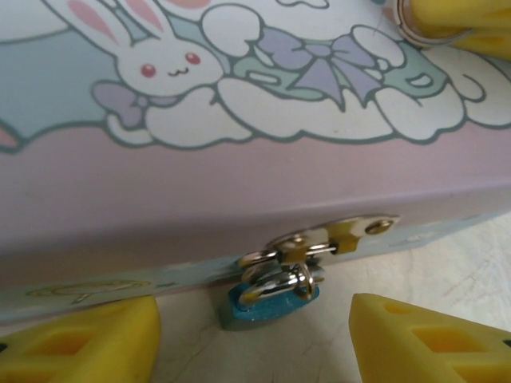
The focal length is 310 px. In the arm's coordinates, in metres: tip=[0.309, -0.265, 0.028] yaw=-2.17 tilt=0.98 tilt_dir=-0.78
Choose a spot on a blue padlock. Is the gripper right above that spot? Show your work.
Blue padlock: at (268, 305)
Where the gripper would land: (253, 311)
Gap right in the image ≈ 0.001 m
Gap up in the image ≈ -0.001 m
Image right, in the arm's axes = (cos(yaw), sin(yaw)) = (cos(-2.17), sin(-2.17)) = (-0.564, -0.826)
Image up, in the arm's axes = (-sin(yaw), cos(yaw)) = (0.826, -0.564)
Move = gap right * image right + gap up * image up = 0.001 * (-0.564, -0.826) + (-0.001) * (0.826, -0.564) = (-0.001, 0.000) m
New position = tip + move = (0.309, -0.265) + (-0.001, 0.000) = (0.308, -0.265) m
Length of the move = sqrt((-0.001)^2 + 0.000^2) = 0.001 m
Lined up (within 0.02 m)? 0.001 < 0.02, so yes
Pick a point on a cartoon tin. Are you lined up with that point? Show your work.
Cartoon tin: at (239, 191)
Where the gripper would land: (253, 311)
Gap right in the image ≈ -0.016 m
Gap up in the image ≈ 0.011 m
Image right, in the arm's axes = (cos(yaw), sin(yaw)) = (cos(-2.17), sin(-2.17)) = (-0.564, -0.826)
Image up, in the arm's axes = (-sin(yaw), cos(yaw)) = (0.826, -0.564)
Move = gap right * image right + gap up * image up = -0.016 * (-0.564, -0.826) + 0.011 * (0.826, -0.564) = (0.018, 0.007) m
New position = tip + move = (0.309, -0.265) + (0.018, 0.007) = (0.327, -0.258) m
Length of the move = sqrt(0.018^2 + 0.007^2) = 0.019 m
Lined up (within 0.02 m)? 0.019 < 0.02, so yes
